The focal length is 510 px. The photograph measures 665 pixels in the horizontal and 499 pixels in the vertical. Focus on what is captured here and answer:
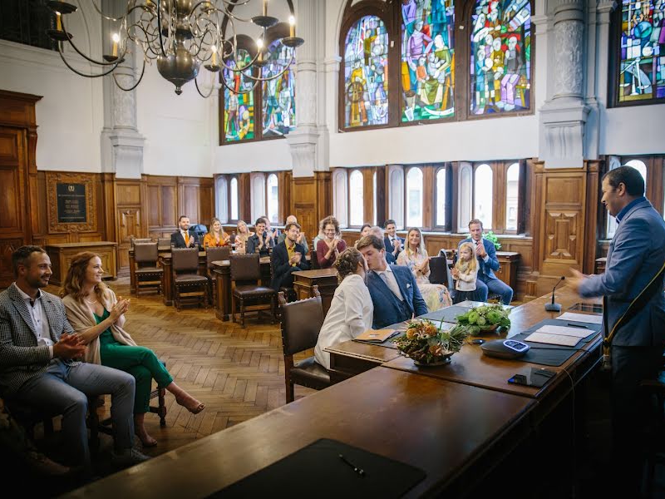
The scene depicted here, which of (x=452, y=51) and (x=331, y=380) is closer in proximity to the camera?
(x=331, y=380)

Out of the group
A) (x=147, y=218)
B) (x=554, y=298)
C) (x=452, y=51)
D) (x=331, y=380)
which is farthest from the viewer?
(x=147, y=218)

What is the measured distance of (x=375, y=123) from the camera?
1064cm

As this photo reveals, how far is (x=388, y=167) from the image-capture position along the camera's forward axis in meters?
10.4

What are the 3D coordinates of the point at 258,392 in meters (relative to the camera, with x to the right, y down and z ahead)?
(-0.65, 1.25, 4.51)

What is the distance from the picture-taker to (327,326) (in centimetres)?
346

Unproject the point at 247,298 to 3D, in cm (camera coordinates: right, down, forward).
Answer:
(-117, 68, 708)

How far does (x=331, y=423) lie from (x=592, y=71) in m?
8.06

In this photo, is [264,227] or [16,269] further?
[264,227]

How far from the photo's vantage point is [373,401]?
6.71 feet

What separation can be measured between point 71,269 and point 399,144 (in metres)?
7.75

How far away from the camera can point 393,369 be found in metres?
2.47

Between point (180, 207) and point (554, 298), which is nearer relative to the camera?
point (554, 298)

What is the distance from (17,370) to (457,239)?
7.86m

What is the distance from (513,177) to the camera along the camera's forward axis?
358 inches

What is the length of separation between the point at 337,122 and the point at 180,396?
27.9 ft

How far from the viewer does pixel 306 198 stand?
11.4 m

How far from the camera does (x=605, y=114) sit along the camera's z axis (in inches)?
311

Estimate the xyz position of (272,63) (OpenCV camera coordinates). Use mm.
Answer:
(-1464, -4525, 12571)

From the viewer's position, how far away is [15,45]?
1049cm

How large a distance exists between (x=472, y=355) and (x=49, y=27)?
11295mm

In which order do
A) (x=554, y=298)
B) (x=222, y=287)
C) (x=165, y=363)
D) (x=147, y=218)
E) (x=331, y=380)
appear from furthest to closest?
(x=147, y=218) → (x=222, y=287) → (x=165, y=363) → (x=554, y=298) → (x=331, y=380)

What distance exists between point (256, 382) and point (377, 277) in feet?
5.86
